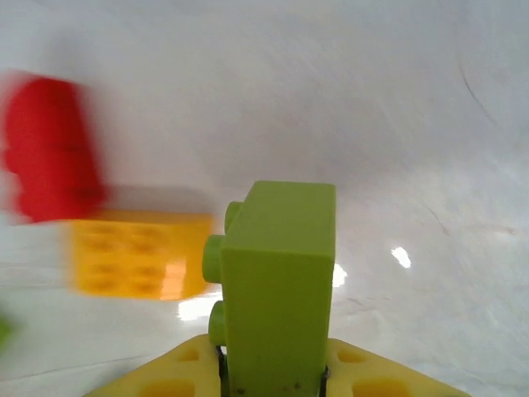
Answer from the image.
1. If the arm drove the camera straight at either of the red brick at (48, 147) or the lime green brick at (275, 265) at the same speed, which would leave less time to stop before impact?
the lime green brick
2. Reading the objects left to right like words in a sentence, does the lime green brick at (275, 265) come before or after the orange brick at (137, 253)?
after
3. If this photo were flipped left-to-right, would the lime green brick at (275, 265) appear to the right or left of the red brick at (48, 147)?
left
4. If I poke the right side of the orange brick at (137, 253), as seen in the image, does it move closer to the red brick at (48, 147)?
yes
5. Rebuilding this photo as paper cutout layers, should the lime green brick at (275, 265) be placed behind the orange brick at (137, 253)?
no
